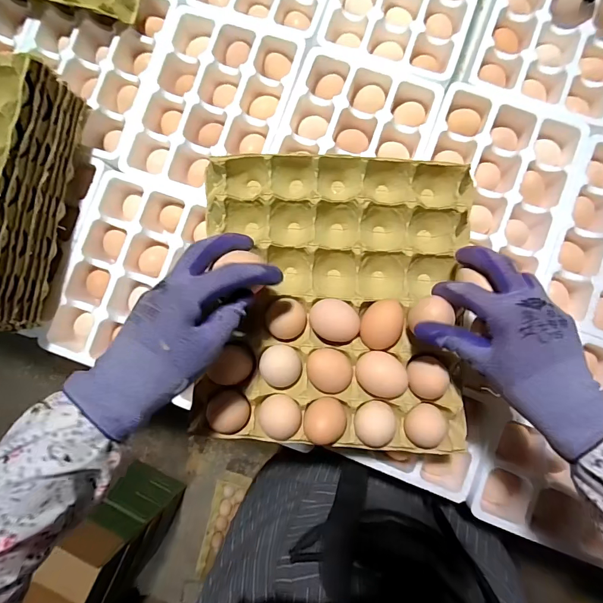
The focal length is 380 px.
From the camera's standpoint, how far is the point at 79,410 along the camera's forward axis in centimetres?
25.1

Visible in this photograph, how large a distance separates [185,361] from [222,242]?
0.332 ft

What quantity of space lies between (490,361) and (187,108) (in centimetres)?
47.5

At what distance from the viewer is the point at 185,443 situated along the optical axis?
4.475ft

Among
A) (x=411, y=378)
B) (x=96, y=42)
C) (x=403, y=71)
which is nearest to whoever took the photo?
(x=411, y=378)

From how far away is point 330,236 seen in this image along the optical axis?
0.42 meters

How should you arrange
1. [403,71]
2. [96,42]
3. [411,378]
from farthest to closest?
[96,42] → [403,71] → [411,378]

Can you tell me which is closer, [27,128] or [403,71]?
[27,128]

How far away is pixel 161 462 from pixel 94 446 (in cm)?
123.8

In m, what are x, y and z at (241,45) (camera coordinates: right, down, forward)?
(-0.084, -0.359, 0.516)

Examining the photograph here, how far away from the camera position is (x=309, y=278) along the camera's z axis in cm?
39.2

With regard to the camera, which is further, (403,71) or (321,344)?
(403,71)

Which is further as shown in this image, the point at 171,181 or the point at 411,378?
the point at 171,181

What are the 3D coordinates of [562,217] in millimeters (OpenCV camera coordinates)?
(322, -103, 439)

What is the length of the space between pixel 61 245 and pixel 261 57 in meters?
0.36

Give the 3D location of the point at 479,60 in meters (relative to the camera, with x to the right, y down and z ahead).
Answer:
(0.231, -0.312, 0.457)

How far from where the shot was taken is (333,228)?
1.380 ft

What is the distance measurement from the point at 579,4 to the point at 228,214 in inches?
20.35

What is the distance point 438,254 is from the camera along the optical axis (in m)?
0.38

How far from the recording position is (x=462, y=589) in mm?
345

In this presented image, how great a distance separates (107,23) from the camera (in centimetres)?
52.2

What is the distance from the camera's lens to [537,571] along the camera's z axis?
147.4cm

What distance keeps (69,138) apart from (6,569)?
0.43 metres
